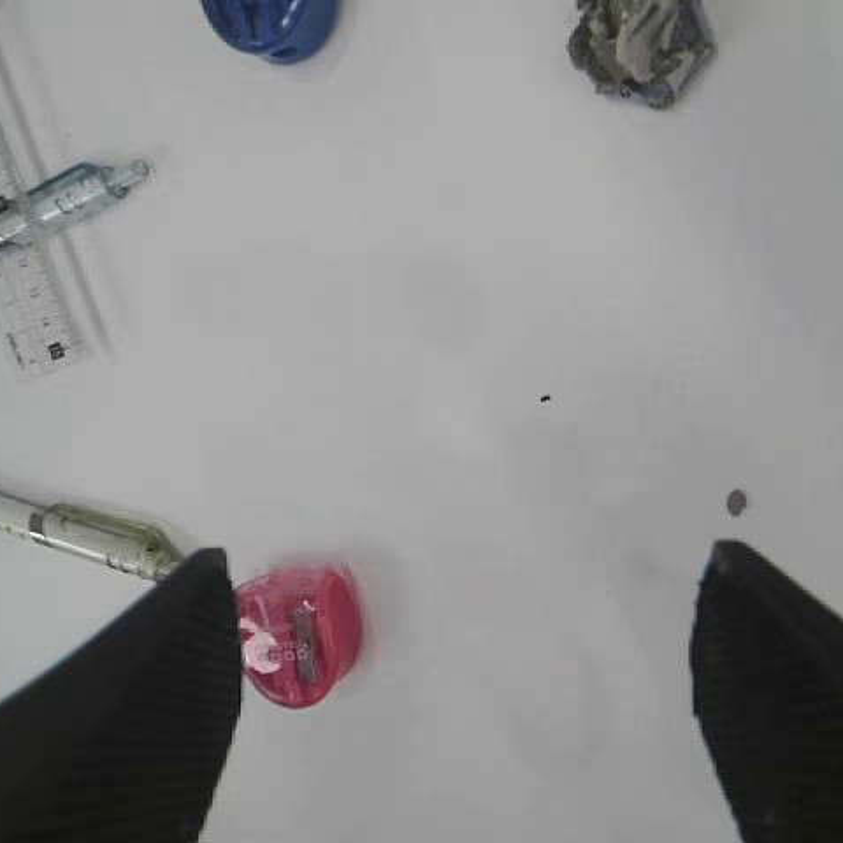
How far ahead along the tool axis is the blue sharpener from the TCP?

About 0.158 m, forward only.

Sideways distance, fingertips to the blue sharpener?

Probably 0.046 m to the left.

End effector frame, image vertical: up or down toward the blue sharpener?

Needs to go up.

